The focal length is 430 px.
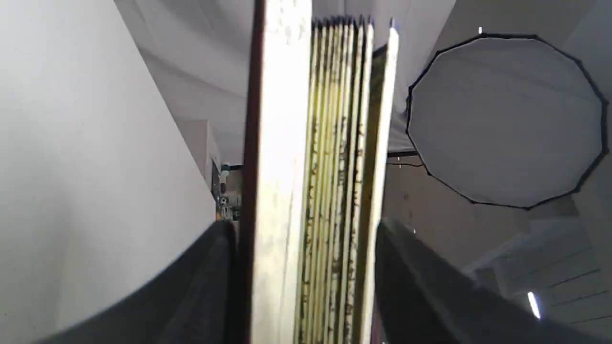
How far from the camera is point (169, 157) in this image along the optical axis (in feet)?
1.63

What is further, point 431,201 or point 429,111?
point 431,201

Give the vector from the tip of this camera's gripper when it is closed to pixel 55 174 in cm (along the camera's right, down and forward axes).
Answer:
(-14.3, -1.3, 12.8)

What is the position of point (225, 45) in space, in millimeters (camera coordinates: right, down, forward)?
(-242, -328, 1390)

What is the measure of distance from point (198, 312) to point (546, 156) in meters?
2.02

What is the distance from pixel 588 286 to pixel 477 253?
3.275 ft

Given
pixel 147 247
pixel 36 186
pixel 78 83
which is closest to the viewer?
pixel 36 186

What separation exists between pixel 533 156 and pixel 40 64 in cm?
193.5

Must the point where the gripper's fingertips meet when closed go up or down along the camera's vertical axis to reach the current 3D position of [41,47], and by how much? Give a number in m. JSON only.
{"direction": "up", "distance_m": 0.085}

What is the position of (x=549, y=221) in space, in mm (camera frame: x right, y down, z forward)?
(2024, 609, 3543)

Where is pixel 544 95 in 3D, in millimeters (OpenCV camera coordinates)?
(1033, -219, 1840)

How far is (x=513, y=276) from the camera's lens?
13.433 ft

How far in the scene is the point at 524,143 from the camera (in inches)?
71.98

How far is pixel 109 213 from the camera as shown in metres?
0.32

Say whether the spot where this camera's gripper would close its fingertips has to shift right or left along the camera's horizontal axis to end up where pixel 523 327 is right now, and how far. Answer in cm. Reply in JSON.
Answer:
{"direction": "right", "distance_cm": 3.2}

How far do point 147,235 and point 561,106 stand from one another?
74.97 inches

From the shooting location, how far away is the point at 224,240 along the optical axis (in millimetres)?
102

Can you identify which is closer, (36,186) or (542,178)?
(36,186)

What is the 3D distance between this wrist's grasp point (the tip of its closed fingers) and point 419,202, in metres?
5.19

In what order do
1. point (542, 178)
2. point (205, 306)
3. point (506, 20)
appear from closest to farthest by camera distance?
1. point (205, 306)
2. point (542, 178)
3. point (506, 20)

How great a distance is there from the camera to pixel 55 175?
24.9cm

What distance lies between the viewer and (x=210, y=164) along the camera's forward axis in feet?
5.36

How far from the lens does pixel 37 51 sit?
0.24 meters

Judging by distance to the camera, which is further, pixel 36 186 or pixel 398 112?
pixel 398 112

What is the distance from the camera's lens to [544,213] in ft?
11.58

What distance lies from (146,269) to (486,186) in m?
1.70

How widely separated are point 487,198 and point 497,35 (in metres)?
0.71
